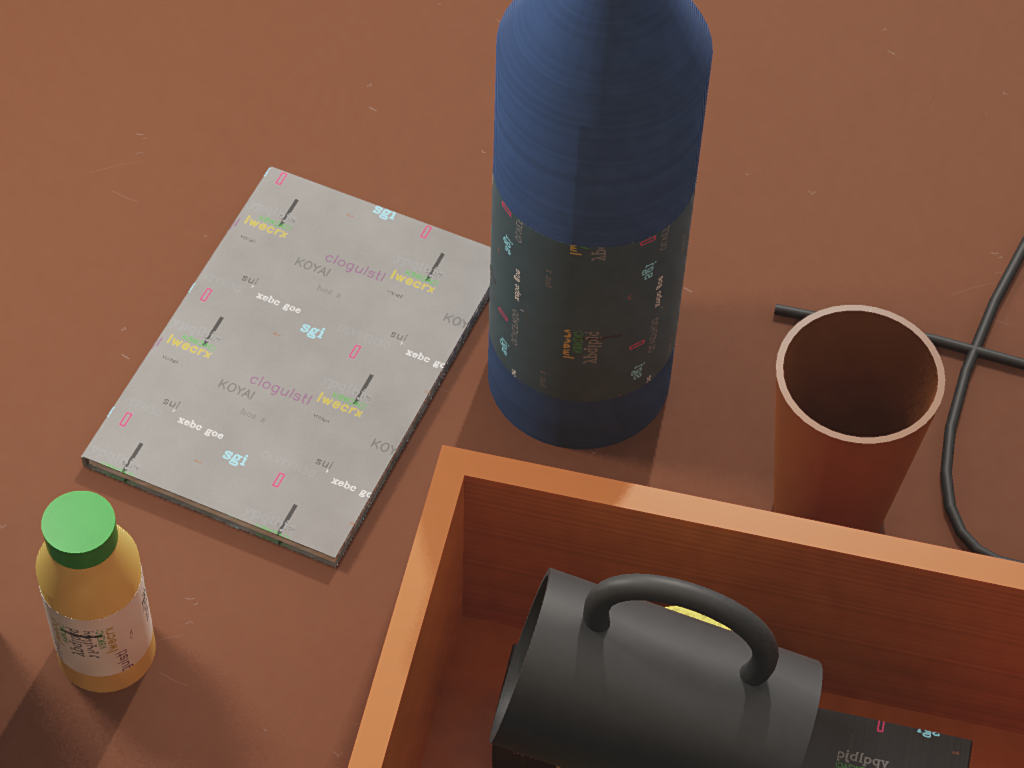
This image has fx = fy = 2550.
From the camera, the cup at (856,396) is more distant than the mug at (652,680) by 20 cm.
From where the picture was taken, the bottle at (94,594) is about 106 cm away.
The camera is separated from the book at (296,366) by 121 cm.
The z-distance from the camera to point (352,606) is 115 cm.
The direct distance between the bottle at (94,594) and the cup at (856,396) works out to 35 cm.
